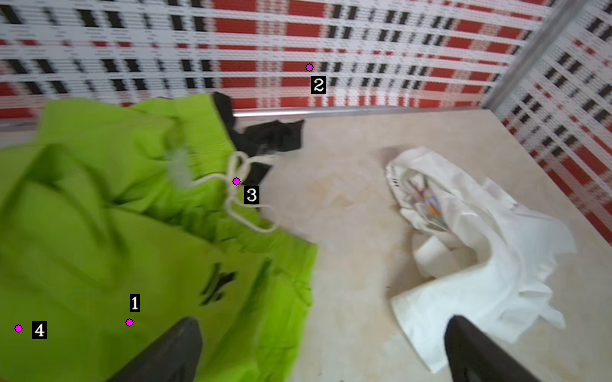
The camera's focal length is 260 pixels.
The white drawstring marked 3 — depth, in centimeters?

~30.6 cm

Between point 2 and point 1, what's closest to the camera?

Point 1

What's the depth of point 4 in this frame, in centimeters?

~19.4 cm

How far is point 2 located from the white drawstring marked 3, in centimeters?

~32.4 cm

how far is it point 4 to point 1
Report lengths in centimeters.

~7.2 cm

